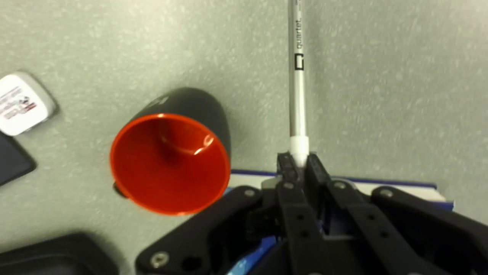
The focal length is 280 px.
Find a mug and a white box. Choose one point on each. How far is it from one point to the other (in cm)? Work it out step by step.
Mug: pixel (171, 164), depth ≈ 27.1 cm
White box: pixel (24, 103), depth ≈ 26.0 cm
Gap in the image plane ≈ 14.6 cm
Depth gap = 27.1 - 26.0 = 1.1 cm
Distance = √(gap in the image plane² + depth gap²) = √(14.6² + 1.1²) = 14.6 cm
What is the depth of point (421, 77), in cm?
26.1
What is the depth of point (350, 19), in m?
0.238
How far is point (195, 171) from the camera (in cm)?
27.0
